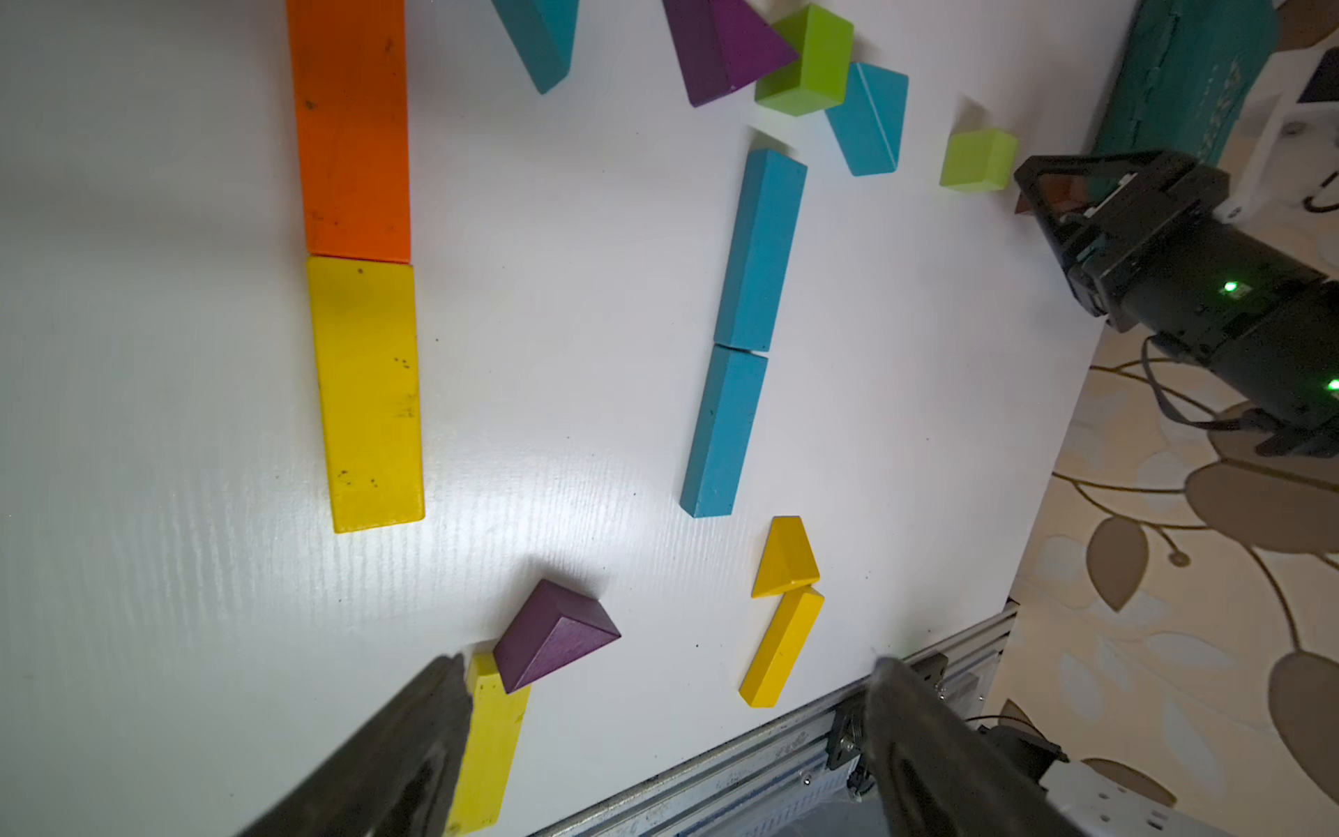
Operator: Where along the depth axis is the small green wooden cube at pixel <978, 161>, counting from the camera? I need it in centimetres.
Robot: 29.8 cm
Operator: What's the minimum gripper opening that fits around the small green wooden cube at pixel <978, 161>? I need it in centimetres.
Robot: 4.2 cm
